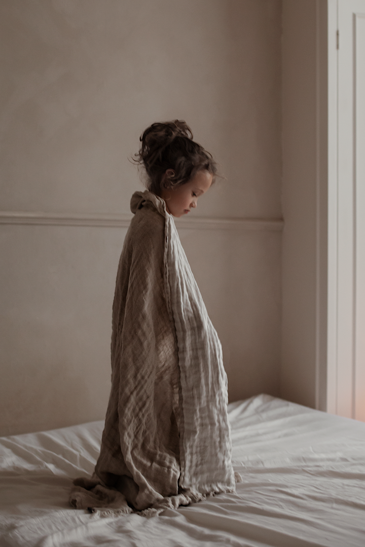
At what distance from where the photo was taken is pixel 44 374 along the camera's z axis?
7.91 feet

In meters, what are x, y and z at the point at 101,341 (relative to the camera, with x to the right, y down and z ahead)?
(-0.40, 0.34, 2.54)

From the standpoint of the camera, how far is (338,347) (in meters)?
2.65

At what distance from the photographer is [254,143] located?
2918 millimetres

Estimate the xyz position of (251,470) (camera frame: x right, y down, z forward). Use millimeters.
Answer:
(230, 661, 1716)

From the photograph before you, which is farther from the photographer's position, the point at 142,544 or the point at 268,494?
the point at 268,494

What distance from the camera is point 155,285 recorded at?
1433mm

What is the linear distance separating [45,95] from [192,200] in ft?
3.92

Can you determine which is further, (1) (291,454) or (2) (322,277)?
(2) (322,277)

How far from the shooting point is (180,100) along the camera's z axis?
269 cm

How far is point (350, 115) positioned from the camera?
2.65 m

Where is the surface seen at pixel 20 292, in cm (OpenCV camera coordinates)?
(-74, 9, 234)

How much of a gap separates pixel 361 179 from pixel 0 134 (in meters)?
1.80

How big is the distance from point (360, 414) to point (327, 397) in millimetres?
230

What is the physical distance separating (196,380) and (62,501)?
1.68ft

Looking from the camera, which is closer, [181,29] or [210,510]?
[210,510]

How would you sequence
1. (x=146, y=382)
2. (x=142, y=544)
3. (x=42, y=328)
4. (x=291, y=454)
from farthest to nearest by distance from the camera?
(x=42, y=328) → (x=291, y=454) → (x=146, y=382) → (x=142, y=544)

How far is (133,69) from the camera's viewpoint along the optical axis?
2564 mm

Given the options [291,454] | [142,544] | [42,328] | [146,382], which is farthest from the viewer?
[42,328]

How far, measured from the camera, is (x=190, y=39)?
2707 mm

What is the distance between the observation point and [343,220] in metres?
2.64

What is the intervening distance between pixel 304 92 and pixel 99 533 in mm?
2399

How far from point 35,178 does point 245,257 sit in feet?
4.01
